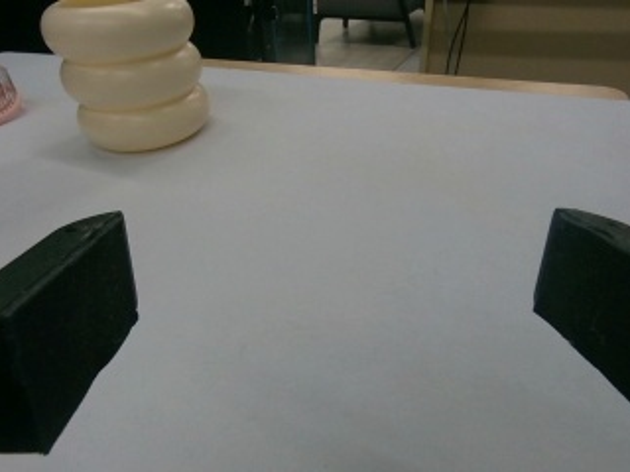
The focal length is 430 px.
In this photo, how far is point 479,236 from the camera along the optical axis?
0.717 feet

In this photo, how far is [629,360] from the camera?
0.243 ft

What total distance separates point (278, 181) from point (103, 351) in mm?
203

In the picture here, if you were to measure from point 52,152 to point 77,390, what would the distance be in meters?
0.32

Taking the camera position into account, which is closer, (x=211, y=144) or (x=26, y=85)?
(x=211, y=144)

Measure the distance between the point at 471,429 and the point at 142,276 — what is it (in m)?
0.16

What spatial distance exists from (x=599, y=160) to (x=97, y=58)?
0.33m

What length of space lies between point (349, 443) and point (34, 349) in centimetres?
10.6

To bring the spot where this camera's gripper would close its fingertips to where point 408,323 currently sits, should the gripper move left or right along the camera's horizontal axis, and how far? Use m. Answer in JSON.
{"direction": "right", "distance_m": 0.032}

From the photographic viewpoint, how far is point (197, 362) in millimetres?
167

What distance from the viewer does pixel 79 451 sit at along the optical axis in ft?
0.46

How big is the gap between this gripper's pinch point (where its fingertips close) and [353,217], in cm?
12.9

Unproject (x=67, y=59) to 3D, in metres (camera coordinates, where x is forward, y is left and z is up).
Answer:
(0.286, 0.169, 0.120)

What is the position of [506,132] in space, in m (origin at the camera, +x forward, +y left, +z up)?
(0.313, -0.139, 0.075)

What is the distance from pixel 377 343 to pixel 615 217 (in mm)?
153

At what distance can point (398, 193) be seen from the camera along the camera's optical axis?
25.6 centimetres

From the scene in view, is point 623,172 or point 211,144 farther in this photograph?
point 211,144

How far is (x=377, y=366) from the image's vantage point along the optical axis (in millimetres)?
161

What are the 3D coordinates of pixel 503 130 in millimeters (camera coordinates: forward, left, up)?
(318, -139, 78)

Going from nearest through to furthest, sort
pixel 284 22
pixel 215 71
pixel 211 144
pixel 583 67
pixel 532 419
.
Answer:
pixel 532 419
pixel 211 144
pixel 215 71
pixel 583 67
pixel 284 22

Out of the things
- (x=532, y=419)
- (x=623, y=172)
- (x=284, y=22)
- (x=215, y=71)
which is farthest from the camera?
(x=284, y=22)

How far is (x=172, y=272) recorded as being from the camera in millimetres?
210

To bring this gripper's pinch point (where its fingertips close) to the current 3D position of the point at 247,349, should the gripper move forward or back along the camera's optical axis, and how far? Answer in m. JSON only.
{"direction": "forward", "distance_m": 0.059}

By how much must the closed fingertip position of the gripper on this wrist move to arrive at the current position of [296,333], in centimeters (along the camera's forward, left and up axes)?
(6.4, 1.4, -3.4)

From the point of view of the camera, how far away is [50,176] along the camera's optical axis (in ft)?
0.98

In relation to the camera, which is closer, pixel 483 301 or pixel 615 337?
pixel 615 337

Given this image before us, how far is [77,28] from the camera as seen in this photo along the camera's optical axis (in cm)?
26.9
